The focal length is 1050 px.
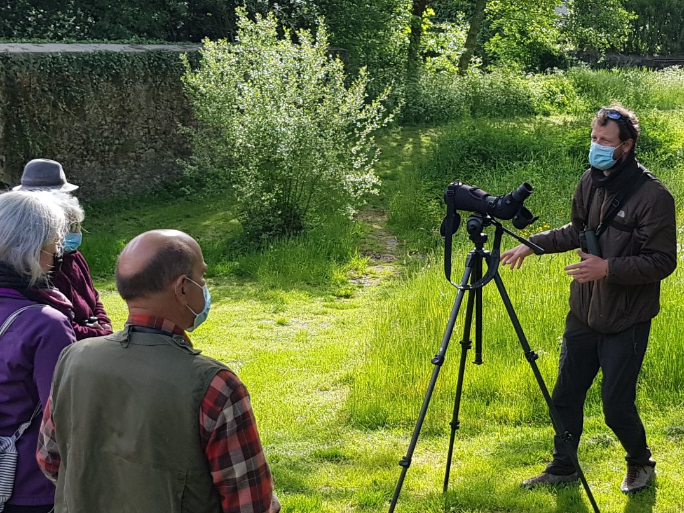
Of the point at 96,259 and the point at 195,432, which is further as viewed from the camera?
the point at 96,259

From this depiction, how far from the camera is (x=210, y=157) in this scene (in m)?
17.4

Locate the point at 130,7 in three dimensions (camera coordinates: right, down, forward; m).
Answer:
(-4.39, -5.15, 23.35)

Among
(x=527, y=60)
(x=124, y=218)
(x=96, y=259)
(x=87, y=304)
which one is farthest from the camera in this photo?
(x=527, y=60)

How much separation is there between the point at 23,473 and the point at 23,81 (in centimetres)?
1454

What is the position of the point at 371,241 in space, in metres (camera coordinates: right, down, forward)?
(0.45, -0.20, 15.62)

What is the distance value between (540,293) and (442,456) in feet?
9.48

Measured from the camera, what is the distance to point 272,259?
14128 millimetres

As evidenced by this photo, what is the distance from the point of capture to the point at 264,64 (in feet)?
51.6

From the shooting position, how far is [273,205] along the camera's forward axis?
1492cm

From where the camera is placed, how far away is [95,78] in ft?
62.3

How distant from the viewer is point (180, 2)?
76.7 feet

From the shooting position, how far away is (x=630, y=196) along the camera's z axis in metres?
5.59

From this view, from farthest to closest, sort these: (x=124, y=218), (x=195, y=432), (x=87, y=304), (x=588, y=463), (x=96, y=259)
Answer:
(x=124, y=218) > (x=96, y=259) > (x=588, y=463) > (x=87, y=304) > (x=195, y=432)

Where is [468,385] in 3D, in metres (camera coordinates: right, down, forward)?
(0.96, 0.98, 7.88)

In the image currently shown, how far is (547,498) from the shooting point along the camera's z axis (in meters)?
5.96

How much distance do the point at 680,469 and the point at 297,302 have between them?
22.0 feet

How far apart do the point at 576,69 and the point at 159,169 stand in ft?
48.2

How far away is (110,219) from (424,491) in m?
12.5

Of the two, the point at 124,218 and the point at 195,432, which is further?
the point at 124,218

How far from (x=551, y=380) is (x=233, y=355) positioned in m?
3.36

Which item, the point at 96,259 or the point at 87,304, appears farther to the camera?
the point at 96,259

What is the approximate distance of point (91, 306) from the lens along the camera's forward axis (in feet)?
16.7
